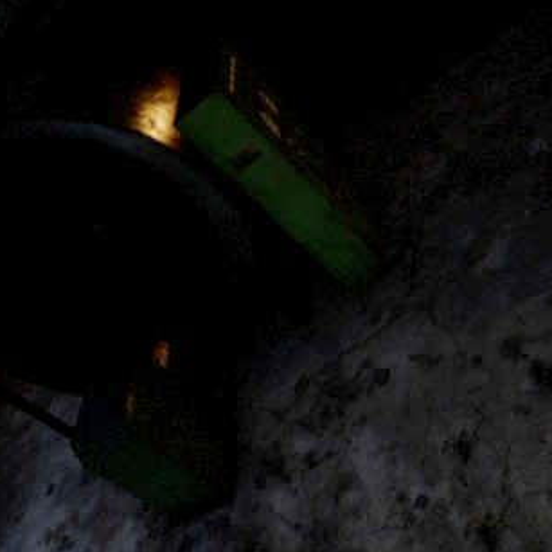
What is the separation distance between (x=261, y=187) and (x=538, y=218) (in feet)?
7.26

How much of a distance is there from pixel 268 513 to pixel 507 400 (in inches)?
81.7

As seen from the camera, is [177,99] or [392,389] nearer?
[392,389]

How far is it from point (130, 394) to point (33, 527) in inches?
144

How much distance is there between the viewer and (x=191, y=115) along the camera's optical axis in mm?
4492

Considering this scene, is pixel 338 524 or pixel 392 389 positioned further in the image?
pixel 392 389

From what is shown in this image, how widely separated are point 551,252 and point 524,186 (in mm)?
829

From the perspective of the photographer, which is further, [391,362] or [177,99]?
[177,99]

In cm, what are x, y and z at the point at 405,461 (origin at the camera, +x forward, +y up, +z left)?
(438, -129, -87)

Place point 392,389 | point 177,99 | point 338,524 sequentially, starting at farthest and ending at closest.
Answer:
point 177,99 > point 392,389 > point 338,524

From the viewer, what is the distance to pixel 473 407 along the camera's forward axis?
14.1 feet

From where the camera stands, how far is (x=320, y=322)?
5882mm

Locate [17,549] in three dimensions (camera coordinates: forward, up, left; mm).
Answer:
(7085, -3414, 3300)

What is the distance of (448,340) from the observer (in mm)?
4764

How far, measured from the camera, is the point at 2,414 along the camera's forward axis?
10194mm

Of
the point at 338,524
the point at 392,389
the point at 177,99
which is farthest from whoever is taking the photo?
the point at 177,99

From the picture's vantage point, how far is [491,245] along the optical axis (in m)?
5.06

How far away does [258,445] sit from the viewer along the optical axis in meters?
5.43

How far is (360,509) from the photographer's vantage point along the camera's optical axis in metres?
4.37

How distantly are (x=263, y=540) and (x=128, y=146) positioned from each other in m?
3.36

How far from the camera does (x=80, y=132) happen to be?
450 cm

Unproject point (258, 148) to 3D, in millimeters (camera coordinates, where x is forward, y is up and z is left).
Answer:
(4717, 1076, 179)

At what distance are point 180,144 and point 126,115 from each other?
514 millimetres
